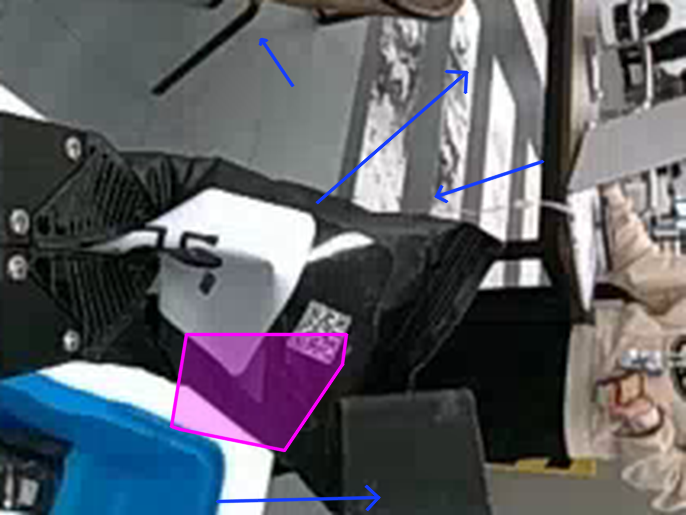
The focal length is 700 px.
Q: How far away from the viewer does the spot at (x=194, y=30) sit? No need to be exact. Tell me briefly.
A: It's 6 feet away.
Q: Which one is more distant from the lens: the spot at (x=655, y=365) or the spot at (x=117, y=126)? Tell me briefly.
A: I'd go with the spot at (x=117, y=126).
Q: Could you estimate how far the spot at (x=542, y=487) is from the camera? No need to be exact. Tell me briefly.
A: Close to 7 feet.
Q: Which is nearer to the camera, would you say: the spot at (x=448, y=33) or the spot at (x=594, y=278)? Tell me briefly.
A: I'd say the spot at (x=594, y=278).
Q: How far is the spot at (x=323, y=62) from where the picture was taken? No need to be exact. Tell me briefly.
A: Roughly 8 feet.
